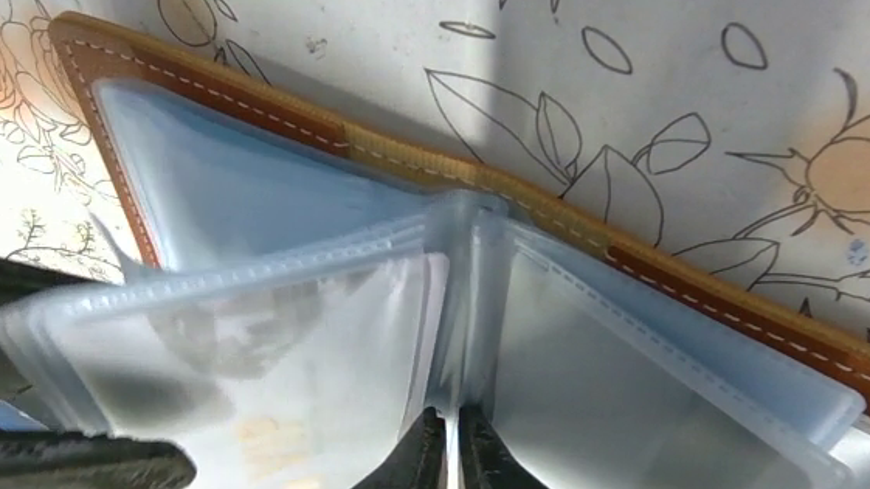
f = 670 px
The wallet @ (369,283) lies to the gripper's left.
